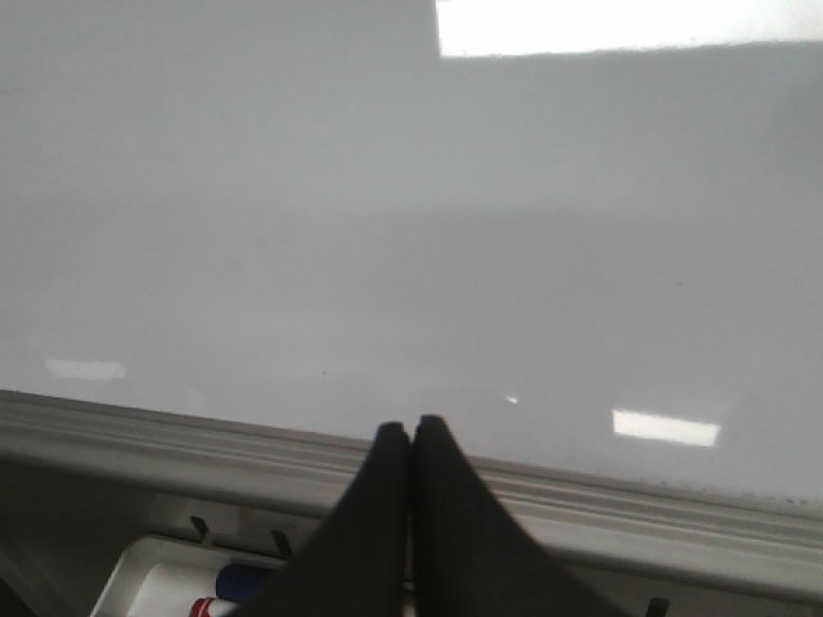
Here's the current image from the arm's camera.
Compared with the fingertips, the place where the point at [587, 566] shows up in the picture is lower.
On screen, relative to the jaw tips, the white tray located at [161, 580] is lower.
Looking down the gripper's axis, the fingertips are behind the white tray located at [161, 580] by 12.5 centimeters.
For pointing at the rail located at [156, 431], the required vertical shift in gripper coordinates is down.
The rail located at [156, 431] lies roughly 18.3 centimeters from the fingertips.
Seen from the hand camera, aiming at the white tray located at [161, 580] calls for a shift down.
